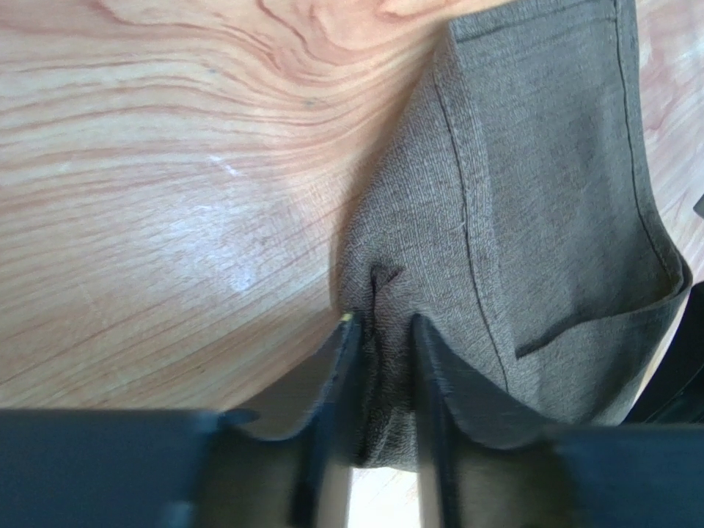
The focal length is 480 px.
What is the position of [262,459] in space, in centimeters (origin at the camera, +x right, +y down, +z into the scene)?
(-0.8, 1.7, 4.1)

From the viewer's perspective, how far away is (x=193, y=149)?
125mm

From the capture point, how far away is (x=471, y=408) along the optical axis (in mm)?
78

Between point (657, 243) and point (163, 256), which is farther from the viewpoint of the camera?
point (657, 243)

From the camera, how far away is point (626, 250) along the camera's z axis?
0.853 feet

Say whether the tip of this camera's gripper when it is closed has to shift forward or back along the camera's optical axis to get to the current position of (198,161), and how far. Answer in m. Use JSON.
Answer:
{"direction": "back", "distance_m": 0.022}

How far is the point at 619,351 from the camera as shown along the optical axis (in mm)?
244

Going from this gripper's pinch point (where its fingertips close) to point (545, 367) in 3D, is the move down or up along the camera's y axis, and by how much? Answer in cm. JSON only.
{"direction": "down", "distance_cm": 2.9}

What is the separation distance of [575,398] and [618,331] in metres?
0.043

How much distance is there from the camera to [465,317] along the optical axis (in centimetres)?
18.3

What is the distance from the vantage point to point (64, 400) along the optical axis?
0.112 m

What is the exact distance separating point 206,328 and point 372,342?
0.055 meters

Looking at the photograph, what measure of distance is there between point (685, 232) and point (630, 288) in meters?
0.111

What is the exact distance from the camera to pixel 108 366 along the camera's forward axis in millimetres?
117

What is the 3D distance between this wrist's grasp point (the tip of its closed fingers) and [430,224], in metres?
0.043

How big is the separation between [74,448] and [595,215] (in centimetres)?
26.0

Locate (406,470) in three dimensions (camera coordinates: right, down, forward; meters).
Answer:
(0.020, 0.076, 0.173)

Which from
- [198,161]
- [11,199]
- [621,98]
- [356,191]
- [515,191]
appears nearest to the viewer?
[11,199]

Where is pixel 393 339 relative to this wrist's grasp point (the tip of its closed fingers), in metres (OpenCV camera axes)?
(0.003, 0.005, 0.011)

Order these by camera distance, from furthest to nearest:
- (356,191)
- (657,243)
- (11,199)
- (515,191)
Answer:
(657,243) → (515,191) → (356,191) → (11,199)

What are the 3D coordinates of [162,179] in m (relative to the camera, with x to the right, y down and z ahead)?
(-0.047, -0.021, 0.121)

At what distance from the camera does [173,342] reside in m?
0.125

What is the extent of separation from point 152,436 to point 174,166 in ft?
0.331

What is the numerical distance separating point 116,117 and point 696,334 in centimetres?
22.1

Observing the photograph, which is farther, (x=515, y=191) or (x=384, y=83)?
(x=515, y=191)

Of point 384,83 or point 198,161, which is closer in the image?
point 198,161

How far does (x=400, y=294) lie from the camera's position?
0.160 m
